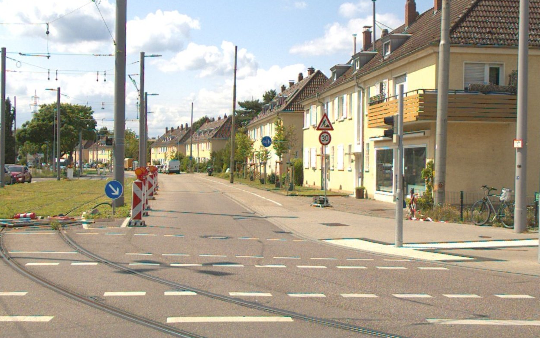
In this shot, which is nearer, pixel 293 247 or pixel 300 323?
pixel 300 323

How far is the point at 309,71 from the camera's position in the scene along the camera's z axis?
233 feet

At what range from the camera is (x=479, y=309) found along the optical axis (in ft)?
27.2

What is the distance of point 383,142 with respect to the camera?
3502 cm

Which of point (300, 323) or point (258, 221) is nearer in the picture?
point (300, 323)

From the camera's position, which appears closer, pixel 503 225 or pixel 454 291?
pixel 454 291

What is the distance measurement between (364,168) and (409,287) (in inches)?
1131

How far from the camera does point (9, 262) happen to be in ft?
37.5

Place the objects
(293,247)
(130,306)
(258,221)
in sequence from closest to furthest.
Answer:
(130,306) < (293,247) < (258,221)

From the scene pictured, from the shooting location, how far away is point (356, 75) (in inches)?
1660

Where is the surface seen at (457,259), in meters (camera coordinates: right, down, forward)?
(3.57, 1.65, 13.43)

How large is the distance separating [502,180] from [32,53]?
19.1 metres

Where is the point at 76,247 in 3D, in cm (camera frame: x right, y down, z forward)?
(-379, 146, 1369)

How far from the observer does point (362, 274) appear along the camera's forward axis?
36.3 ft

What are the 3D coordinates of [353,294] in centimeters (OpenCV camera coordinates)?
(108, 155, 909)

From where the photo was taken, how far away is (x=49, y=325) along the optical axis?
6.72 metres

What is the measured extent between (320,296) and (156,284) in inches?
87.9

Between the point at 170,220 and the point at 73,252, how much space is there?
8931 millimetres

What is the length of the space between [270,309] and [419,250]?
25.7 feet

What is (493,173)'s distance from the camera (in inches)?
1127

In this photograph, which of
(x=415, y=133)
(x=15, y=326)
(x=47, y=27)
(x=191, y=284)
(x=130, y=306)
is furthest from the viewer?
(x=415, y=133)

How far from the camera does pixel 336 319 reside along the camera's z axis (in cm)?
731

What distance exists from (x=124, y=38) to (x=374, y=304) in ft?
66.2
